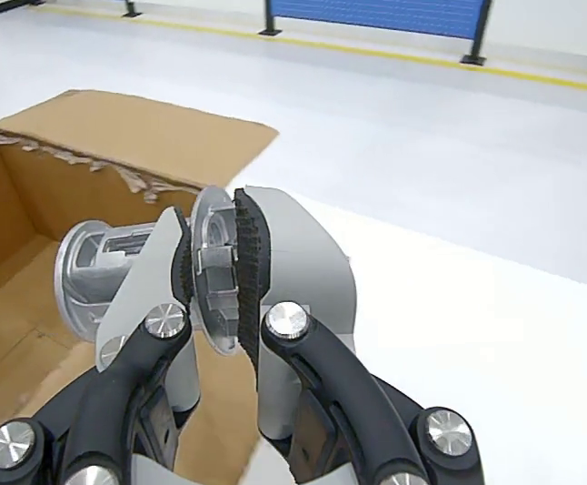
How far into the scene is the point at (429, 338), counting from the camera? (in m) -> approx. 0.450m
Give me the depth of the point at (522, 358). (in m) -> approx. 0.433m
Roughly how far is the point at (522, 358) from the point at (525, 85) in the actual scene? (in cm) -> approx. 243.5cm
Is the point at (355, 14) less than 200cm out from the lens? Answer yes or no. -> no
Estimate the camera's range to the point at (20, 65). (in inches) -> approx. 105.6in
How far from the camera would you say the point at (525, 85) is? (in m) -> approx. 2.394m
